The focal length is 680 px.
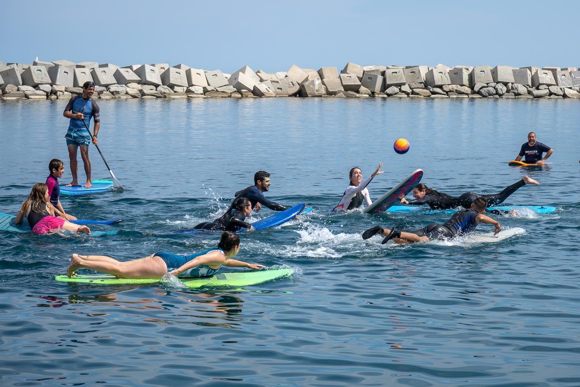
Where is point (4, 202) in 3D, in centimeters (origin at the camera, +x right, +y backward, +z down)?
(-707, -1677, 22)

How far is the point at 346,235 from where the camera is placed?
42.4 feet

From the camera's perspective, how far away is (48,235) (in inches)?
492

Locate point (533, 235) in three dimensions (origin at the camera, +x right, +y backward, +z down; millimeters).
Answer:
(4644, -12938, 807)

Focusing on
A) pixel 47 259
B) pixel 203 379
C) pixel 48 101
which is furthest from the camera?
pixel 48 101

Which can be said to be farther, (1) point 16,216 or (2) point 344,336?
(1) point 16,216

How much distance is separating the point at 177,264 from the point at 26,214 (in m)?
4.34

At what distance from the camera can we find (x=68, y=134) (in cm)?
1781

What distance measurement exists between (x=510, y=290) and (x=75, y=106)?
12.3m

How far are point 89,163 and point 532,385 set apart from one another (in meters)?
14.2

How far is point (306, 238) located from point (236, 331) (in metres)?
5.01

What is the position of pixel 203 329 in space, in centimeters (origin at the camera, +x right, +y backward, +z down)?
(-104, -819, 164)

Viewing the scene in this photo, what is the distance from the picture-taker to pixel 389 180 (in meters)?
21.5

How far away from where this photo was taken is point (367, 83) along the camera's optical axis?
227 feet

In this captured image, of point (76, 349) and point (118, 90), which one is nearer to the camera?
point (76, 349)

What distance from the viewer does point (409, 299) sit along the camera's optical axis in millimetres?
9344

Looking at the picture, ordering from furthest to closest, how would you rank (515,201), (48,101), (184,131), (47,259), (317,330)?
(48,101) > (184,131) > (515,201) > (47,259) > (317,330)

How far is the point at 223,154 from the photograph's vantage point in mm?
27797

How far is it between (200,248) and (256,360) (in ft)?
16.2

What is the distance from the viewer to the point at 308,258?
11609 mm

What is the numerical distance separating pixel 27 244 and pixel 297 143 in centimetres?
2081

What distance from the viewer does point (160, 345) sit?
768cm

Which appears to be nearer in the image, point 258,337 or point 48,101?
point 258,337
